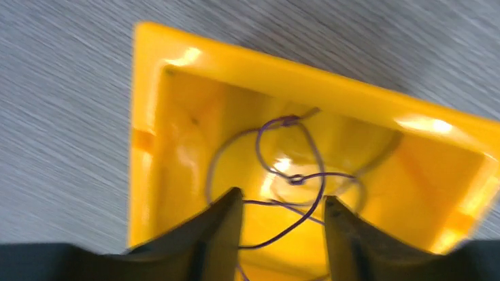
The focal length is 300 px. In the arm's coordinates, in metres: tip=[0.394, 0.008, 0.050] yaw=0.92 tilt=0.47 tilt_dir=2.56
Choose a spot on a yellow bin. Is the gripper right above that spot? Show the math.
Yellow bin: at (213, 88)
Going straight down, the gripper lands at: (284, 172)
Error right in the picture: about -0.036 m
Error up in the picture: about 0.053 m
Picture right, in the arm's axes = (cos(yaw), sin(yaw)) = (cos(0.92), sin(0.92)) = (0.606, 0.796)
Picture up, in the arm's axes = (-sin(yaw), cos(yaw)) = (-0.796, 0.606)
Move = error right * picture right + error up * picture up = -0.036 * (0.606, 0.796) + 0.053 * (-0.796, 0.606) = (-0.064, 0.003) m
New position = tip + move = (0.394, 0.008) + (-0.064, 0.003) = (0.330, 0.011) m
Length of the move = sqrt((-0.064)^2 + 0.003^2) = 0.064 m
Lined up (within 0.02 m)? 0.064 >= 0.02, so no
